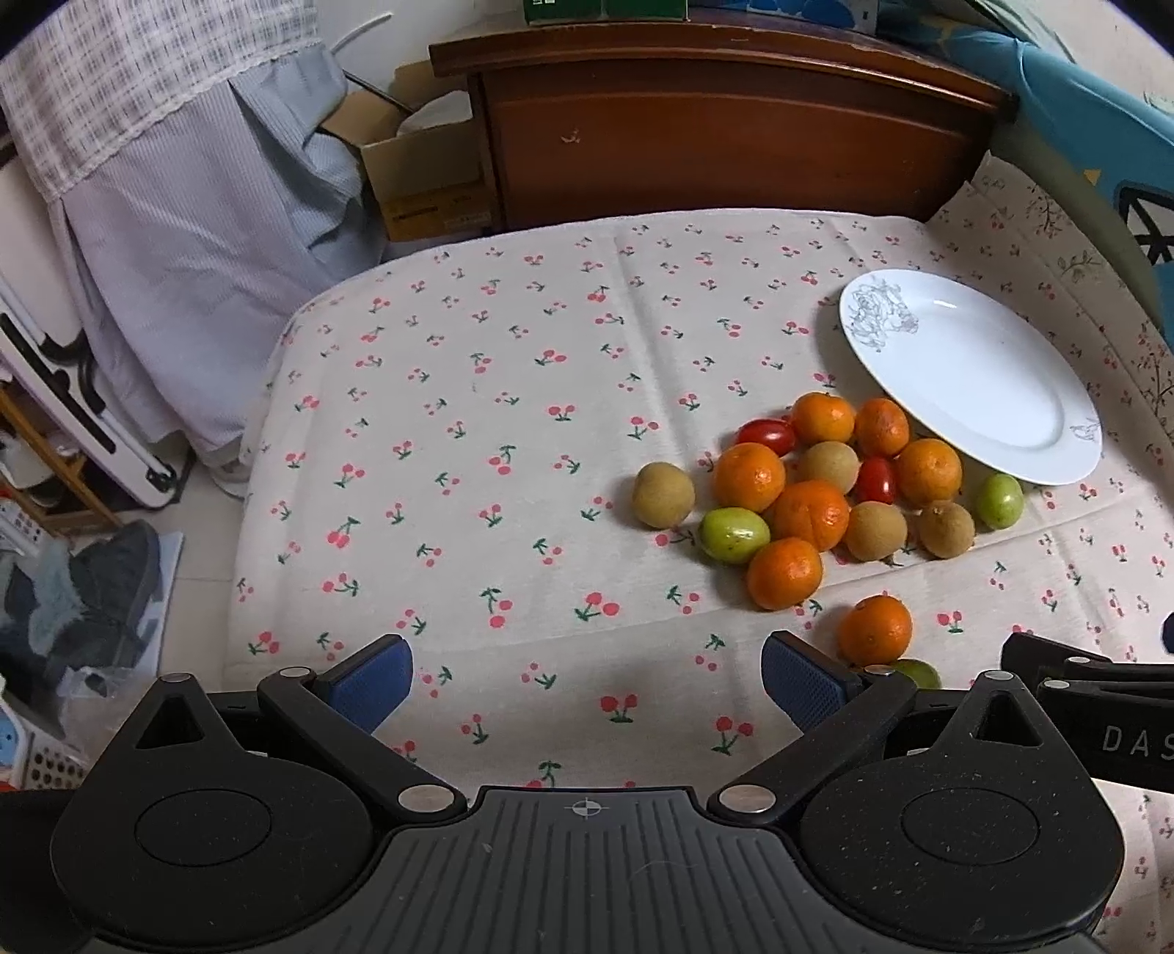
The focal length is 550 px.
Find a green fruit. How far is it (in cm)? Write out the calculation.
Pixel: (735, 534)
Edge pixels: (735, 507), (735, 564)
Size in pixels = 564 − 507 = 57 px
Real size ≈ 2.4 cm
Distance = focal length × real size ÷ size in pixels = 550 × 2.4 ÷ 57 = 23.2 cm
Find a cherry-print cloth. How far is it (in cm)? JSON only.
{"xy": [470, 405], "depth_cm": 29.3}
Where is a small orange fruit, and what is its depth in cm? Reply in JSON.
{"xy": [874, 634], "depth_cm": 18.5}
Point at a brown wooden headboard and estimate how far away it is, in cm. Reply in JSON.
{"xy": [723, 107], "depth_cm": 33.5}
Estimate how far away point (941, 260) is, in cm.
37.1
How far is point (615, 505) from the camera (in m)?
0.252
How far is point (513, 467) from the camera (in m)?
0.267
